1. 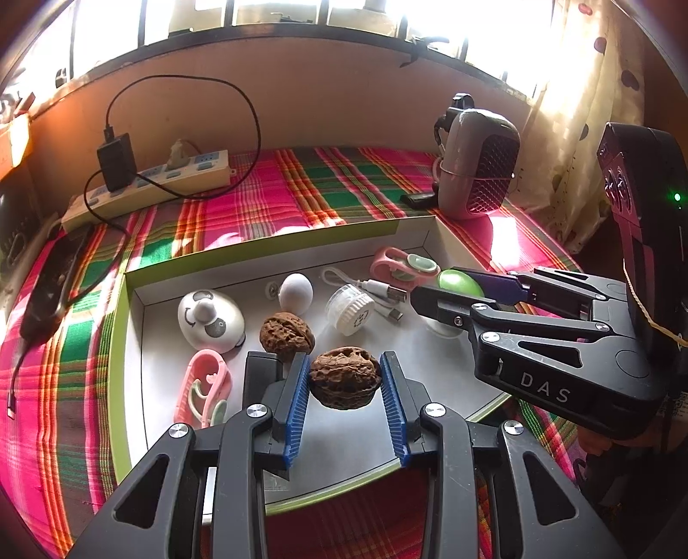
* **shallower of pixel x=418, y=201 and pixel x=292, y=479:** pixel x=292, y=479
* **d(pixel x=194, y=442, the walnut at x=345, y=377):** 0.063 metres
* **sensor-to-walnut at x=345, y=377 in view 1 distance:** 0.104 metres
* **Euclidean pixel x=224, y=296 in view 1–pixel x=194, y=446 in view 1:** 0.105 metres
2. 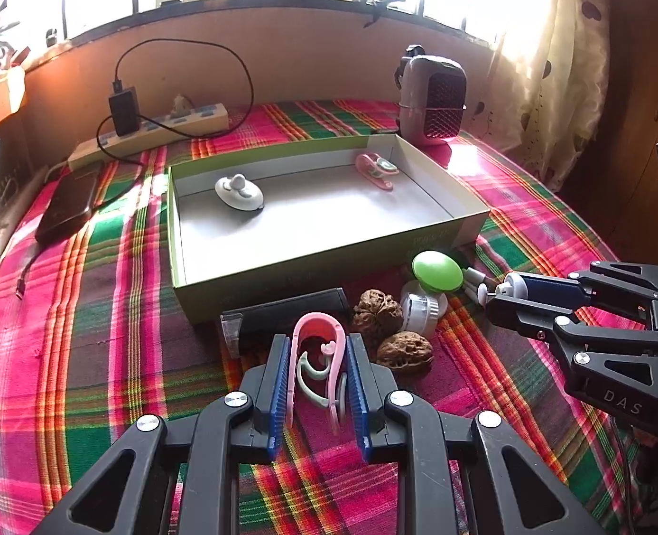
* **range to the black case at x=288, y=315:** 0.143 metres
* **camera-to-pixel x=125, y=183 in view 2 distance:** 0.268 metres
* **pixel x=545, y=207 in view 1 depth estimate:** 0.523 metres
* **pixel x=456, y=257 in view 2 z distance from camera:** 0.224 metres
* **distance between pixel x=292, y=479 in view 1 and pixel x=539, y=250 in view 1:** 0.366 metres
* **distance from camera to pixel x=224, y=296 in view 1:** 0.152 metres
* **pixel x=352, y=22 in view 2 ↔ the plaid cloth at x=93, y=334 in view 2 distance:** 0.607 metres
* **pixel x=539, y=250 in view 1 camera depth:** 0.280 metres
